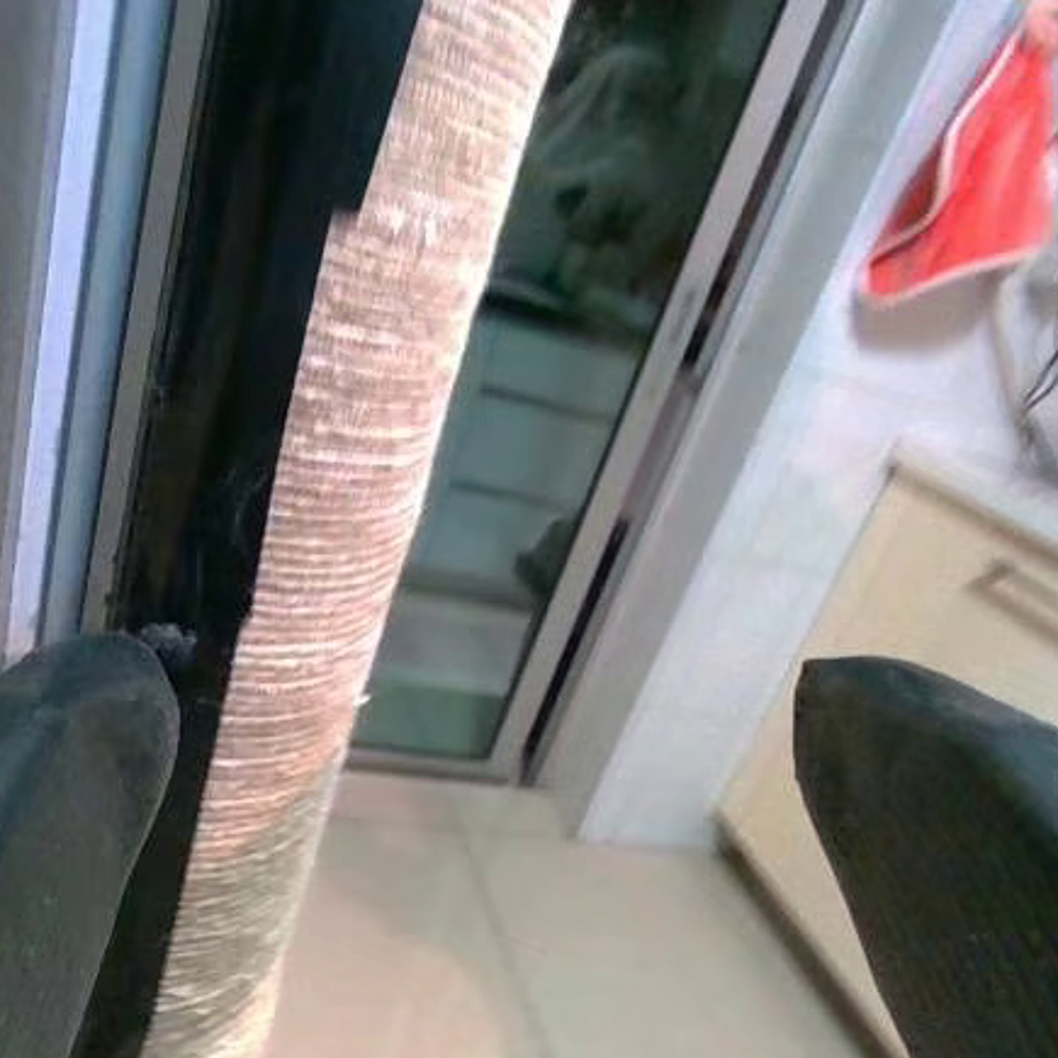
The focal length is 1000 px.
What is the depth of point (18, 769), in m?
0.070
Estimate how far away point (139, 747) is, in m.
0.093
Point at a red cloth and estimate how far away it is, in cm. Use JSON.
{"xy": [971, 212], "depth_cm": 102.9}
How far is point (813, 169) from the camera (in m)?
1.142
